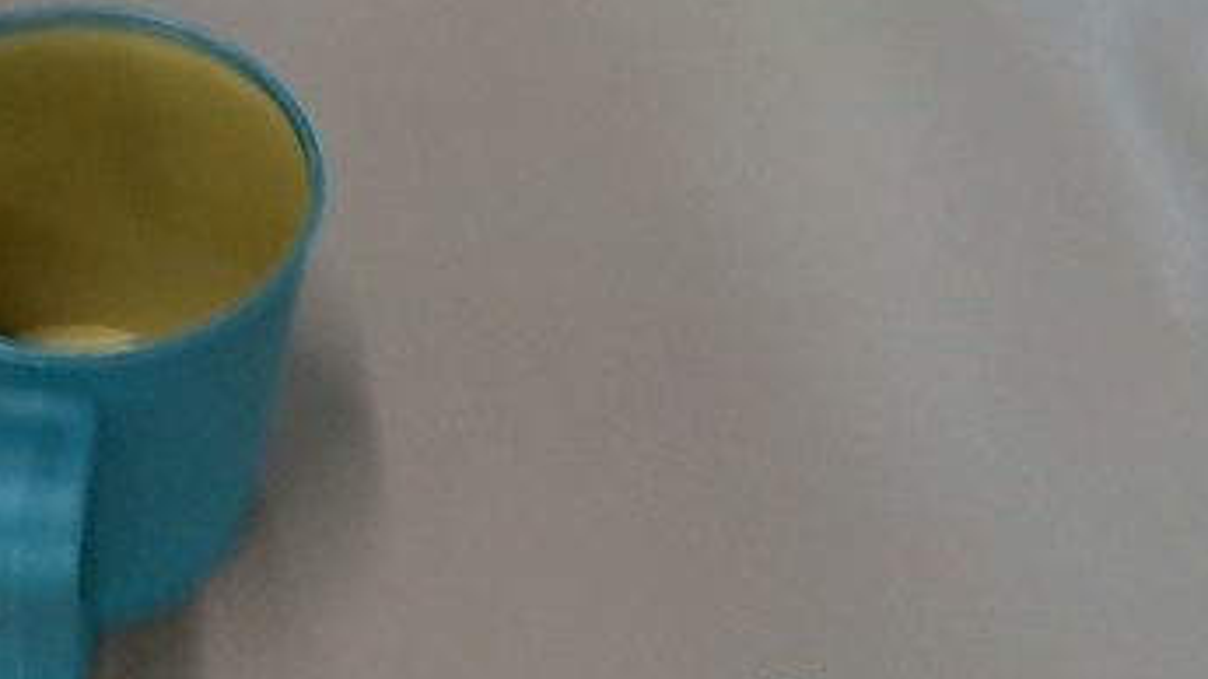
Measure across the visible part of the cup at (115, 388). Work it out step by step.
Physical size ≈ 11.7 cm
Endpoints: (37, 13), (161, 609)
Size in the image = √((161 - 37)² + (609 - 13)²) = 609 px
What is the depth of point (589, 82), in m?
0.43
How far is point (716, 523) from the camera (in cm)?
31.8
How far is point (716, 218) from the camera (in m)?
0.40
